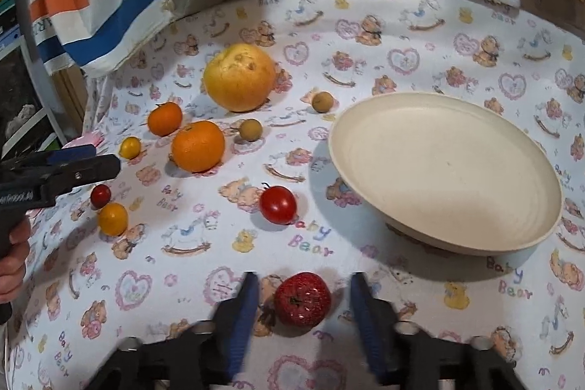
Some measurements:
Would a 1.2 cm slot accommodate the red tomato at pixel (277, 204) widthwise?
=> No
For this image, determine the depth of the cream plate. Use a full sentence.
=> The cream plate sits 17.4 cm from the camera.
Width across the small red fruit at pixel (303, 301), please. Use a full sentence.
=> The estimated width of the small red fruit at pixel (303, 301) is 2.7 cm.
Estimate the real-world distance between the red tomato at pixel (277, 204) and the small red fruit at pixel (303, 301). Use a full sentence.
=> Between the red tomato at pixel (277, 204) and the small red fruit at pixel (303, 301), the distance is 6.8 cm.
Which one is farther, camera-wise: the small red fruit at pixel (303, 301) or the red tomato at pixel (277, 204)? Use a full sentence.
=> Comparing how far the small red fruit at pixel (303, 301) and the red tomato at pixel (277, 204) are from the camera, the farther is the red tomato.
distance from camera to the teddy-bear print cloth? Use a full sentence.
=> From the look of it, the teddy-bear print cloth is 16.6 cm from the camera.
